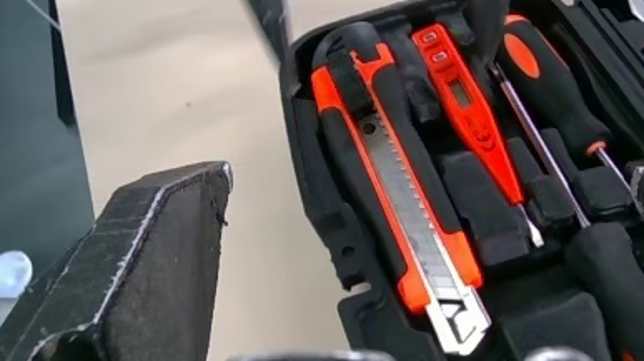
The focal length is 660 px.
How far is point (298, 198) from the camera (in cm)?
29.4
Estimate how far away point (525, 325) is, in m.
0.231
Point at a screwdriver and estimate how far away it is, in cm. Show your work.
Pixel: (528, 59)
Edge pixels: (544, 119), (580, 93)
Apparent size = √((580 - 544)² + (119 - 93)²) = 44 px
True size ≈ 2.0 cm
Distance = focal length × true size / apparent size = 660 × 2.0 / 44 = 30.0 cm
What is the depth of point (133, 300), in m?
0.064
